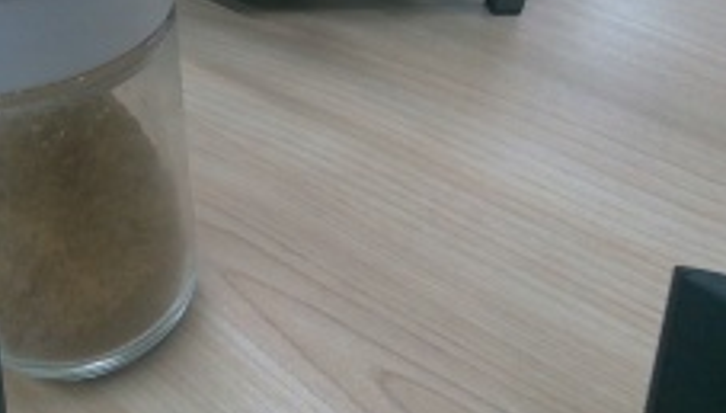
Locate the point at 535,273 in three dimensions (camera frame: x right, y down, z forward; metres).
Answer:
(0.039, 0.016, 0.169)

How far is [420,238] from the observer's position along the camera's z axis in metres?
0.174

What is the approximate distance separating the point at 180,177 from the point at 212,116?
0.092m

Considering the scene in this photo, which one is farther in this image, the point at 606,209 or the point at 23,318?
the point at 606,209

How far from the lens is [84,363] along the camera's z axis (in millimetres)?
122

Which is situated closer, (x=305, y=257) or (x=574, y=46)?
(x=305, y=257)

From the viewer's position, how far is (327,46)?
0.814 feet

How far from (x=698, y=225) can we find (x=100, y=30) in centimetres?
15.5

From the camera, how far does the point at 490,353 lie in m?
0.149

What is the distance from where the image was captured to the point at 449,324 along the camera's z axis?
0.154 metres

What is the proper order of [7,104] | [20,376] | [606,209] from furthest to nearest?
[606,209] > [20,376] > [7,104]

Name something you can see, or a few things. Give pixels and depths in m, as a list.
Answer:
- shaker (46, 132): 0.091 m

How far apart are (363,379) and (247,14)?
169mm

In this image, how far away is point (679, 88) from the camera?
0.778 feet

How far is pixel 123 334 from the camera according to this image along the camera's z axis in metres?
0.123

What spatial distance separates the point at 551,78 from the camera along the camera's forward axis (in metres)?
0.239

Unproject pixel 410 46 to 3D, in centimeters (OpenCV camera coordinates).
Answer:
(1.6, -5.6, 25.1)

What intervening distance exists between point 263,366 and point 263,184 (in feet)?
0.198
